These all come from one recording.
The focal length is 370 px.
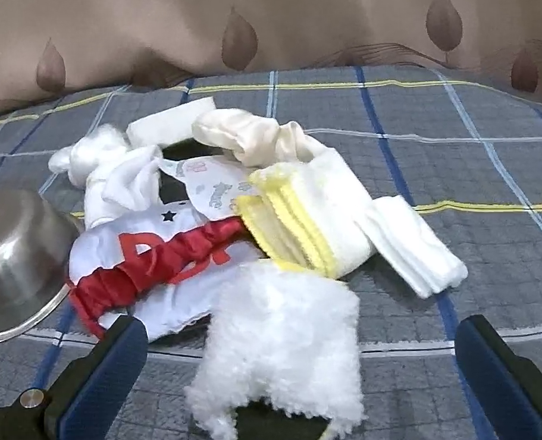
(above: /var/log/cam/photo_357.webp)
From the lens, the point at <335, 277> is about 169 mm away.
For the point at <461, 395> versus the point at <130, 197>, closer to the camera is the point at <461, 395>.
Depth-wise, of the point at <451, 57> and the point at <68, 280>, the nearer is the point at <68, 280>.
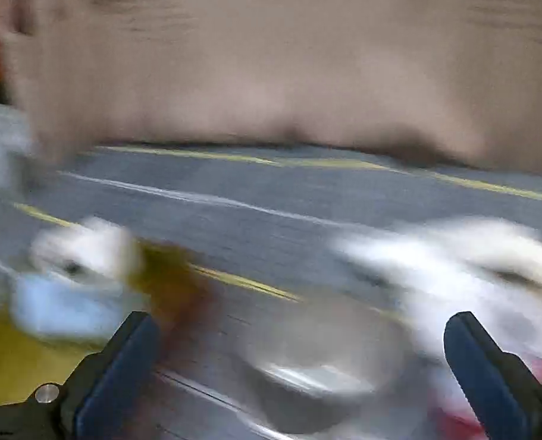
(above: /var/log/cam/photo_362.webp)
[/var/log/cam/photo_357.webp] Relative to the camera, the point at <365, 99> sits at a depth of 377 mm.
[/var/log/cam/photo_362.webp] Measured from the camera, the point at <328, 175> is 448 mm away.
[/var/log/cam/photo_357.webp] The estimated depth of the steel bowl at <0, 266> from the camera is 170 mm.
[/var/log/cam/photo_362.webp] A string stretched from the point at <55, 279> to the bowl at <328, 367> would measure 218 mm.
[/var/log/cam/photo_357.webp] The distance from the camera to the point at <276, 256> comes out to 181 mm.
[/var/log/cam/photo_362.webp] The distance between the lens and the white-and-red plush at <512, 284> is 240 mm.
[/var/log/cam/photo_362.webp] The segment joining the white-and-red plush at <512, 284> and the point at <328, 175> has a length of 262 mm.
